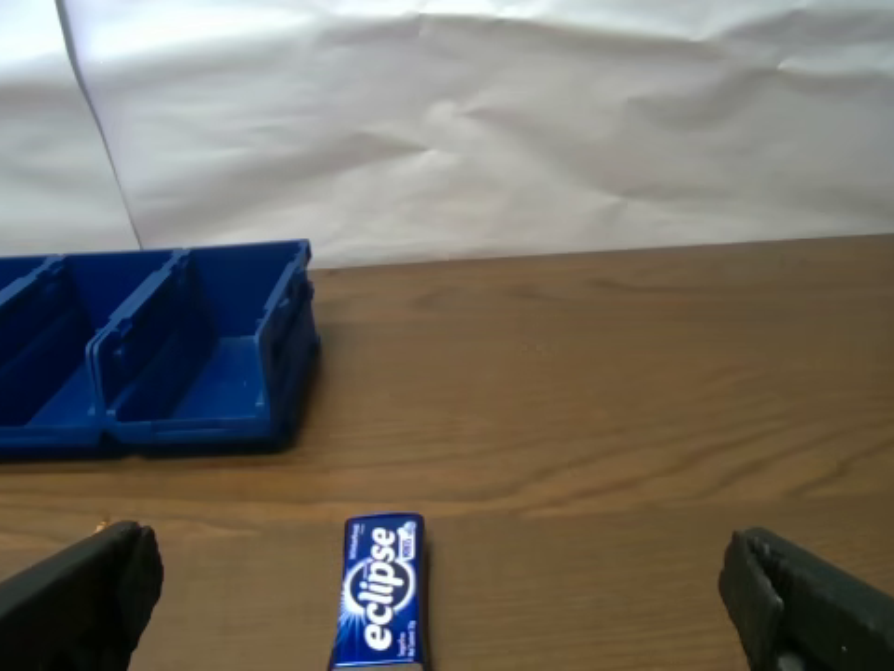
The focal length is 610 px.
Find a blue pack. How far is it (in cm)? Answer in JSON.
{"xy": [384, 576], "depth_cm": 26.4}
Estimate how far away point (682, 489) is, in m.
0.332
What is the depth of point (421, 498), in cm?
33.6
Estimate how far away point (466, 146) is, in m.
0.561
